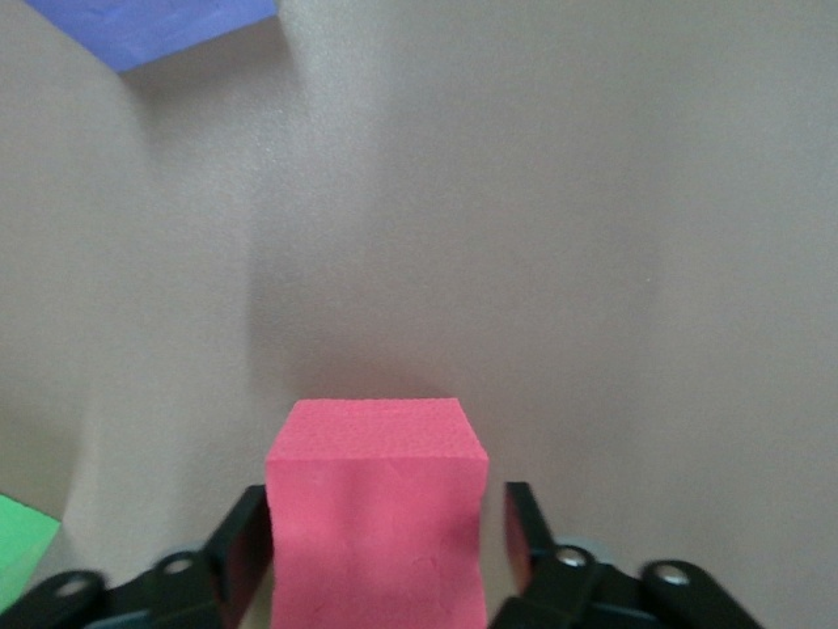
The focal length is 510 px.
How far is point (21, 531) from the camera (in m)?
0.17
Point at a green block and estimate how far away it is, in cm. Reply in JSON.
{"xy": [28, 531], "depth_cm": 17.3}
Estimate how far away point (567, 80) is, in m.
0.18
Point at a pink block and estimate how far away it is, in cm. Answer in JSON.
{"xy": [376, 481], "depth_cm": 13.1}
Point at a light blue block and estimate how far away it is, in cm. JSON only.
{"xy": [128, 33], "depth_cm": 15.5}
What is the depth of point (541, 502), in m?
0.20
